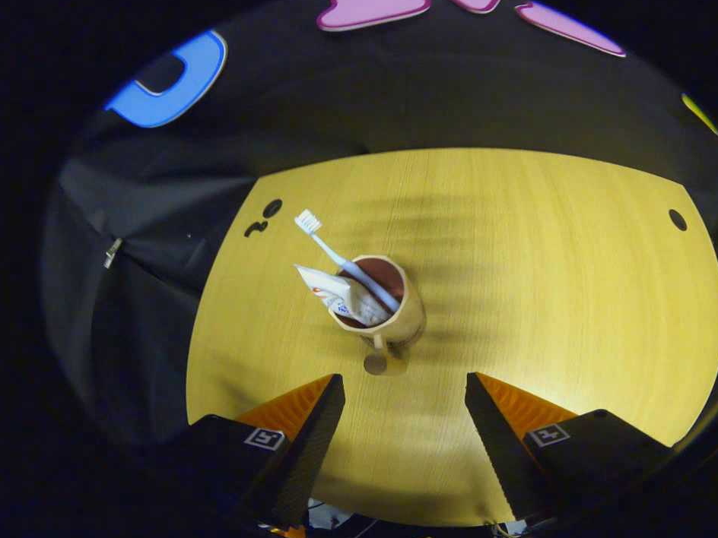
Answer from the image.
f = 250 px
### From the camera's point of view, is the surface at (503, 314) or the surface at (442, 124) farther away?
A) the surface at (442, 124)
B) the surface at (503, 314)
A)

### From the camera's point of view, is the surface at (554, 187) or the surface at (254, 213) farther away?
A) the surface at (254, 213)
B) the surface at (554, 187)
A)

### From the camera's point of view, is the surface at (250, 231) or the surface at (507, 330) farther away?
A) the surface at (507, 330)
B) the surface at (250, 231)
B)

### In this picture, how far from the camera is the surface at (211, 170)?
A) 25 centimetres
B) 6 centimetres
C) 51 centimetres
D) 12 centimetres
C)

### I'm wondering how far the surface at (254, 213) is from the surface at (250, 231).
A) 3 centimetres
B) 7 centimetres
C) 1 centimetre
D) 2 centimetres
B)

